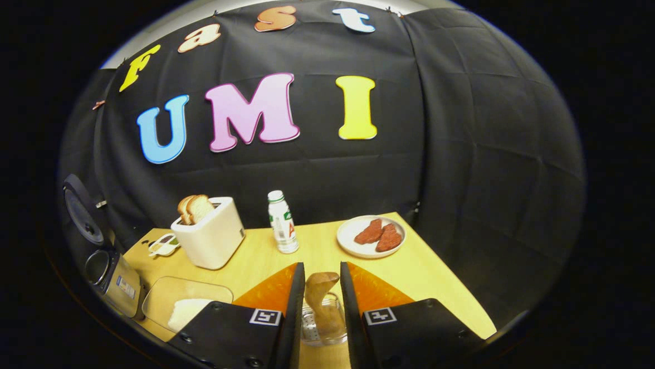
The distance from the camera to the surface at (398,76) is 62.6 cm.
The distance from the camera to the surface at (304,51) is 52.3 cm.
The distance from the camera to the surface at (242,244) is 49.2 cm.
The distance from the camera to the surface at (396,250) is 40.7 cm.
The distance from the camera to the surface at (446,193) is 68.5 cm.
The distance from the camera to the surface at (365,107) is 63.5 cm.
